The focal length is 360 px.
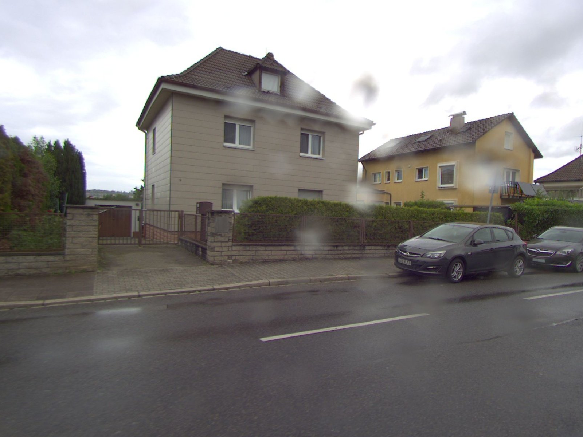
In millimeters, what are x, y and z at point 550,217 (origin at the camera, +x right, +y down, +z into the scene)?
(13045, -28, 17626)

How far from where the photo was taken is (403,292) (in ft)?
30.1

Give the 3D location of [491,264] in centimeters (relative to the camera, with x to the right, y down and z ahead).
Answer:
(562, 125, 987)

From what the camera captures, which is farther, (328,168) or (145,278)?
(328,168)

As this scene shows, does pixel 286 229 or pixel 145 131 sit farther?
pixel 145 131

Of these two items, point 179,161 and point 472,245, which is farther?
point 179,161

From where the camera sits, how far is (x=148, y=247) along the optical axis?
12431 mm

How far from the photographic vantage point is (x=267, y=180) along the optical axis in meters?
16.9

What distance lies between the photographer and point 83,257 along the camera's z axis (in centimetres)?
831

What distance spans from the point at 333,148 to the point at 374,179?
17140 mm

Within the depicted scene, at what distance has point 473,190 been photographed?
25307 millimetres

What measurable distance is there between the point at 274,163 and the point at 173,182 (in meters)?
4.69

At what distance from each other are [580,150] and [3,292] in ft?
172

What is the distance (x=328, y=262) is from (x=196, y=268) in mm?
3817

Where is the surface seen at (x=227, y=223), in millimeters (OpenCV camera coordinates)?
(-1734, 136, 9908)

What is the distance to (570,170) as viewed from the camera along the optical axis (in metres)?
40.0

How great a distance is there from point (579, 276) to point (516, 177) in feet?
68.9

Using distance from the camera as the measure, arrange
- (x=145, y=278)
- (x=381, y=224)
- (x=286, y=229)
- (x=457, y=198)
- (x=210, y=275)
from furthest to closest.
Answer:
(x=457, y=198), (x=381, y=224), (x=286, y=229), (x=210, y=275), (x=145, y=278)

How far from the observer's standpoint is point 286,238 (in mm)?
11544

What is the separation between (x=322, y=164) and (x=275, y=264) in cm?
948

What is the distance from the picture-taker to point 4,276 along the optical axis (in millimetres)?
7570

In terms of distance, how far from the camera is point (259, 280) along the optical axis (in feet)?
26.2

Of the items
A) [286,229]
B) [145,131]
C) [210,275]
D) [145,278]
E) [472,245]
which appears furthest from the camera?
[145,131]
